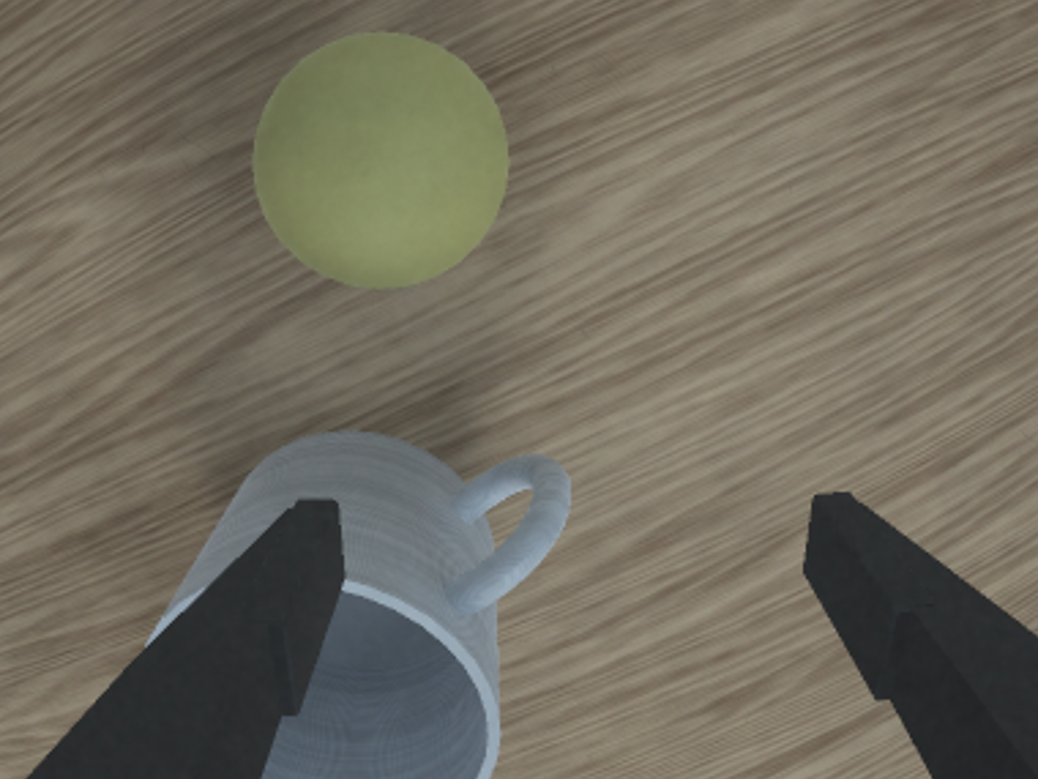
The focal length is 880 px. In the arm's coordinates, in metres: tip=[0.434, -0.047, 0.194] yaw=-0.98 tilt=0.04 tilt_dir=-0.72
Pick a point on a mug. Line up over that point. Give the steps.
Mug: at (378, 668)
Going straight down, the gripper lands at: (534, 341)
Error right in the picture: about -0.055 m
Error up in the picture: about -0.117 m
Picture right, in the arm's axes = (cos(yaw), sin(yaw)) = (cos(-0.98), sin(-0.98)) = (0.557, -0.830)
Picture up, in the arm's axes = (-sin(yaw), cos(yaw)) = (0.830, 0.557)
Move = error right * picture right + error up * picture up = -0.055 * (0.557, -0.830) + (-0.117) * (0.830, 0.557) = (-0.128, -0.020) m
New position = tip + move = (0.434, -0.047) + (-0.128, -0.020) = (0.306, -0.067) m
Length of the move = sqrt((-0.128)^2 + (-0.020)^2) = 0.130 m
Lined up to begin with (within 0.02 m)? 0.130 >= 0.02, so no
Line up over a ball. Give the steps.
Ball: at (381, 159)
Going straight down, the gripper lands at: (534, 341)
Error right in the picture: about -0.038 m
Error up in the picture: about 0.060 m
Picture right, in the arm's axes = (cos(yaw), sin(yaw)) = (cos(-0.98), sin(-0.98)) = (0.557, -0.830)
Picture up, in the arm's axes = (-sin(yaw), cos(yaw)) = (0.830, 0.557)
Move = error right * picture right + error up * picture up = -0.038 * (0.557, -0.830) + 0.060 * (0.830, 0.557) = (0.029, 0.065) m
New position = tip + move = (0.434, -0.047) + (0.029, 0.065) = (0.463, 0.018) m
Length of the move = sqrt(0.029^2 + 0.065^2) = 0.071 m
Lined up to begin with (within 0.02 m)? 0.071 >= 0.02, so no
